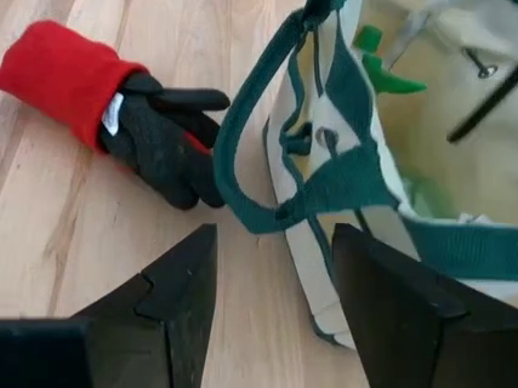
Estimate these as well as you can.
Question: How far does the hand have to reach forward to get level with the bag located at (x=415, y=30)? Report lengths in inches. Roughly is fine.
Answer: 7 inches

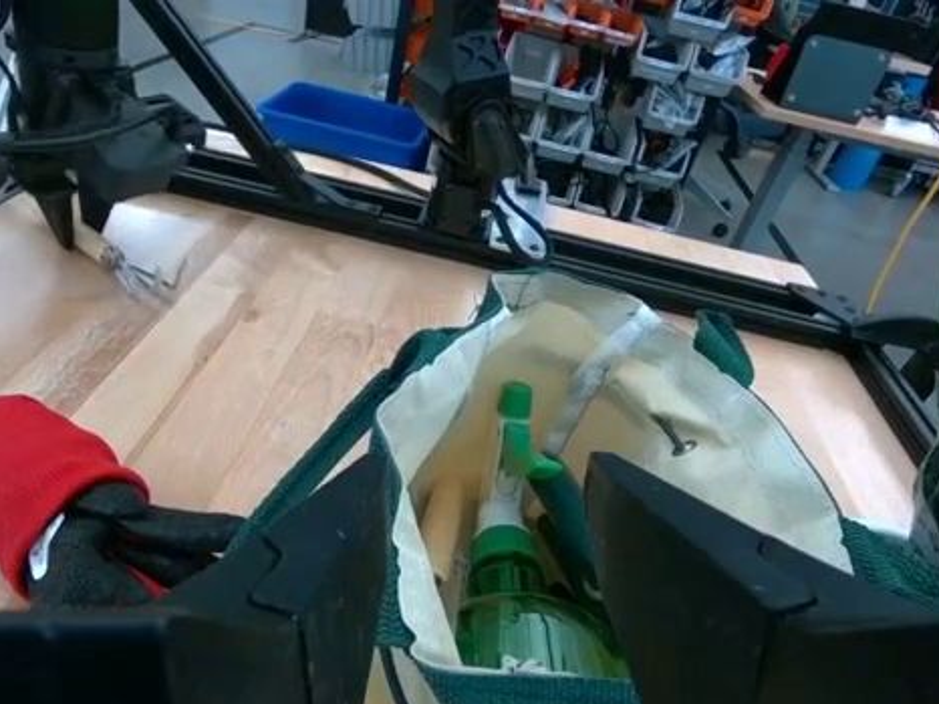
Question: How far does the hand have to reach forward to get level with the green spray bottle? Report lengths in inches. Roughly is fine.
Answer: 3 inches

